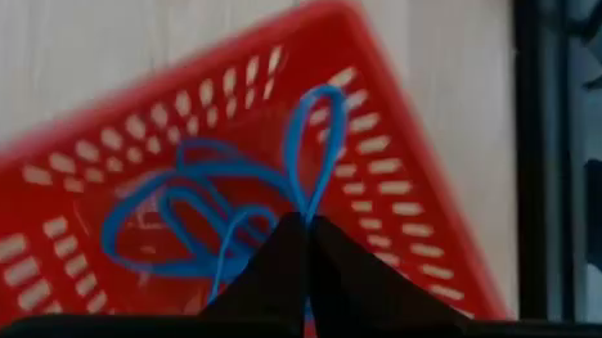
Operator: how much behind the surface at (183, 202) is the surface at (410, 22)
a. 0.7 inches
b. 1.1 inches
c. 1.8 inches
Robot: b
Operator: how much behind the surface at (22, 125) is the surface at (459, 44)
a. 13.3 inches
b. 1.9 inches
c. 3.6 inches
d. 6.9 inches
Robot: b
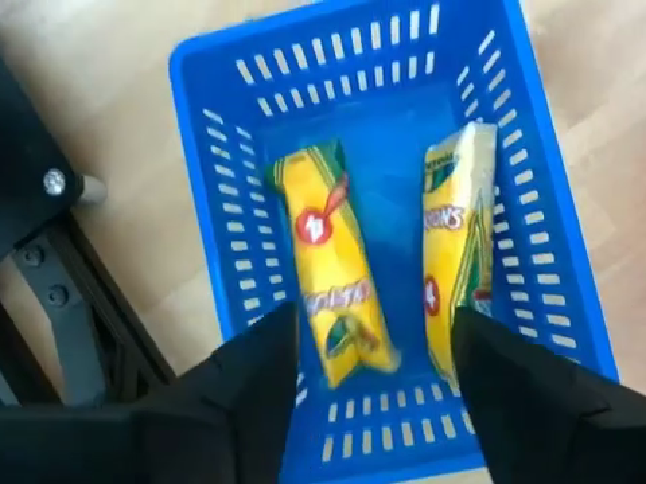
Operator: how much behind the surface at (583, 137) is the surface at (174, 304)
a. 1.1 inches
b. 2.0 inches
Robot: a
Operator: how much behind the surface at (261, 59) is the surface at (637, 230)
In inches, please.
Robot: 1.0 inches.
